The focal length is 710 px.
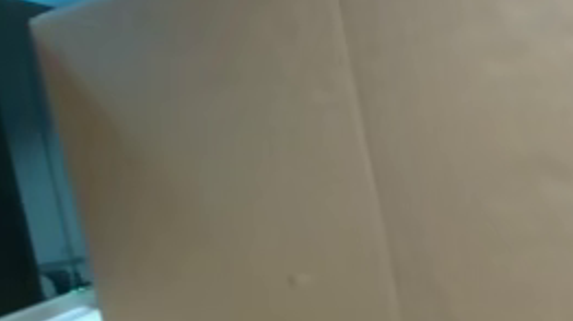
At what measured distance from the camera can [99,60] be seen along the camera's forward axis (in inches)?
36.99

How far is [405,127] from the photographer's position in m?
0.847

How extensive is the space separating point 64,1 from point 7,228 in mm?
349

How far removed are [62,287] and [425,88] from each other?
568mm

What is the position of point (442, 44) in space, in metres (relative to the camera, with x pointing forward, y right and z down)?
(0.833, 0.170, -0.126)

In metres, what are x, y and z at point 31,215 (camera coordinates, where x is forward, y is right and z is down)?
(0.999, -0.370, 0.078)

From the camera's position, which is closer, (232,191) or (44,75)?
(232,191)

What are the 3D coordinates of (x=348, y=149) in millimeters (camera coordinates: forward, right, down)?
(865, 71, -11)

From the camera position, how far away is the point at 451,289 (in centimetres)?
84.4

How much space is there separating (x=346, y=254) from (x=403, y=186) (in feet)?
0.347

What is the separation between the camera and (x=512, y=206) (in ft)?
2.698

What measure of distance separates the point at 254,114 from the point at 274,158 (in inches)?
2.32

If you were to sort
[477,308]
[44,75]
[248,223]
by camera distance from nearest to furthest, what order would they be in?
[477,308] < [248,223] < [44,75]

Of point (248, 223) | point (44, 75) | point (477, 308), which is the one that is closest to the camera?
point (477, 308)

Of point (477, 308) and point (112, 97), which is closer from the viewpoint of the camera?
point (477, 308)

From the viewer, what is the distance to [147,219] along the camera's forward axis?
0.940 meters

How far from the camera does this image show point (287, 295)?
2.938ft

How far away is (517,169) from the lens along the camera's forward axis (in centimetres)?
82.0

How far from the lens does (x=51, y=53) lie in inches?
37.72

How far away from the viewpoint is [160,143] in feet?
3.035

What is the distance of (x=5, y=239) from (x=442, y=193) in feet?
1.956

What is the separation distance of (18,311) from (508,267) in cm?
64.2

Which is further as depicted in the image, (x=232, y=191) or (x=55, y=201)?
(x=55, y=201)
